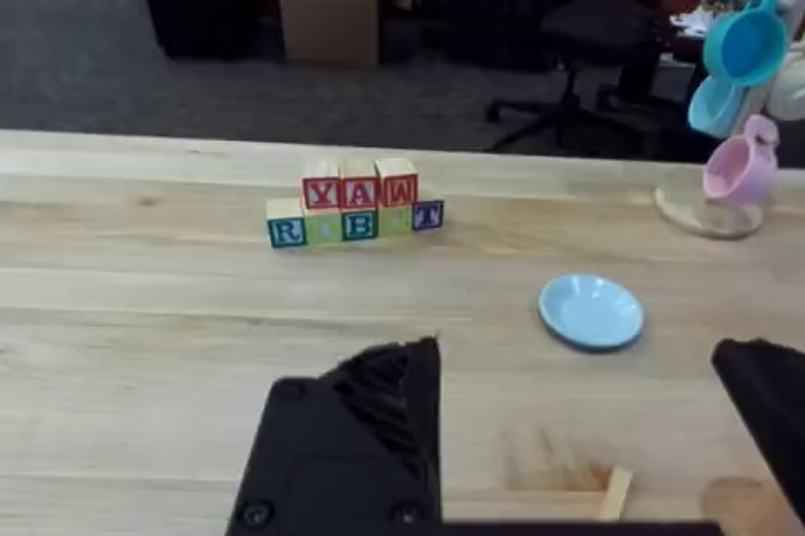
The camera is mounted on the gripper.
Input: gripper aperture needed for the light blue plate at pixel (588, 309)? (in meters) Digits only.
Output: 0.08
Input: What depth would a depth sensor at the camera report for the light blue plate at pixel (588, 309)? (in meters) Digits only.
Output: 0.48
